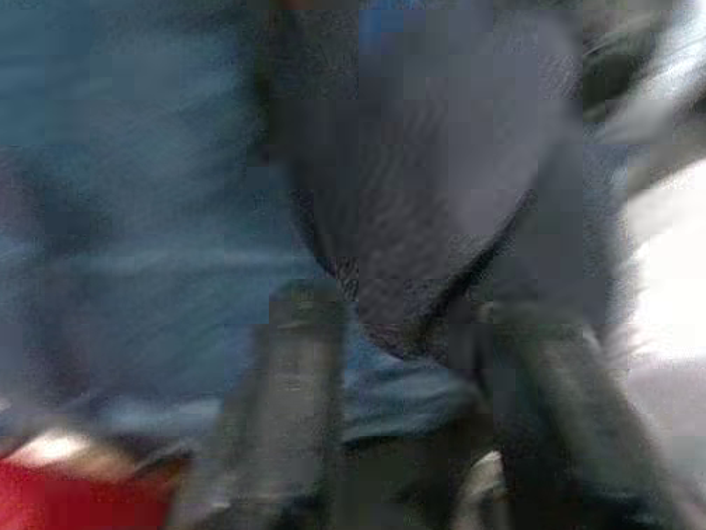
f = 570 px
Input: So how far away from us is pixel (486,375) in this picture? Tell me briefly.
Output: Approximately 9.5 cm.
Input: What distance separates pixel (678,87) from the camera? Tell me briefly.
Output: Looks like 37.1 cm.
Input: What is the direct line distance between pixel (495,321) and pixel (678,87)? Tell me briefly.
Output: I'd say 36.8 cm.
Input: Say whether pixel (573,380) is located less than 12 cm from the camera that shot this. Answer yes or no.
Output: yes
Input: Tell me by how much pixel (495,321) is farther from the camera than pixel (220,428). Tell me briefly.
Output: About 2.4 cm further away.
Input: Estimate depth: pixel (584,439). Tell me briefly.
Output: Its depth is about 6.2 cm.
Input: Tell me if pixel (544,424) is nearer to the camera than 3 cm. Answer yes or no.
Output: no
